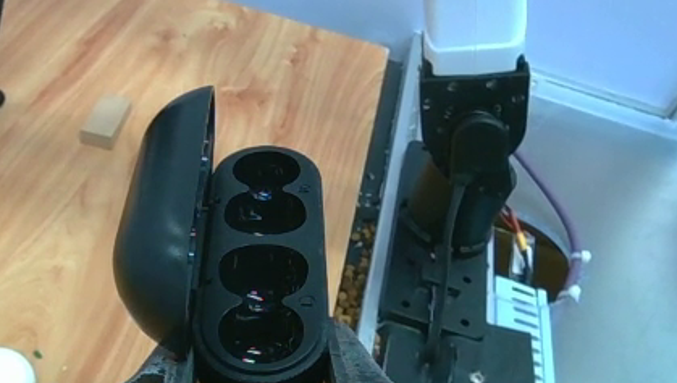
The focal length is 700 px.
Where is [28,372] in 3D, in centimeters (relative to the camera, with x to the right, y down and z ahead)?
(-15.7, 9.1, 33.2)

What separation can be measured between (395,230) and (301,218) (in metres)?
0.371

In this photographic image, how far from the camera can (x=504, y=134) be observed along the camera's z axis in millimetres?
424

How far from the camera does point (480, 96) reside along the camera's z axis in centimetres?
42.3

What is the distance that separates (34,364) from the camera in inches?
14.05

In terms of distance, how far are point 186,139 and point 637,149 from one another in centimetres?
66.4

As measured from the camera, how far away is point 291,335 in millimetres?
122

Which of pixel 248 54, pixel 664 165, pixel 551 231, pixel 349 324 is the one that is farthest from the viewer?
pixel 664 165

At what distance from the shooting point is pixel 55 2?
0.637m

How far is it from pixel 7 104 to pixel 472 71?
33.8cm

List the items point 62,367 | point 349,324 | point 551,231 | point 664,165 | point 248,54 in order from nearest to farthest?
1. point 62,367
2. point 349,324
3. point 551,231
4. point 248,54
5. point 664,165

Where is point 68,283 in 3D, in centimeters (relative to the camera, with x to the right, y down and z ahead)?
(-16.2, 5.5, 40.3)

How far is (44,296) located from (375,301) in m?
0.209

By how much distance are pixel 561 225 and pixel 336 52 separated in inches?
10.69

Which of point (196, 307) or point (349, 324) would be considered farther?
point (349, 324)

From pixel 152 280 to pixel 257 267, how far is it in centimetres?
2.7

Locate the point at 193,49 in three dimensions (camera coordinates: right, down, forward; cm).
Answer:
(-13.3, -12.8, 63.6)

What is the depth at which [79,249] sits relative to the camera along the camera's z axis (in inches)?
16.72

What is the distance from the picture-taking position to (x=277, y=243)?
0.130 metres

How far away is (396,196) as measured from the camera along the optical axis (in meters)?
0.547

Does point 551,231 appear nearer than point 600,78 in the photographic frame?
Yes

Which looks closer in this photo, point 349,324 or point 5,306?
point 5,306

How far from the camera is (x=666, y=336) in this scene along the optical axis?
0.513 m
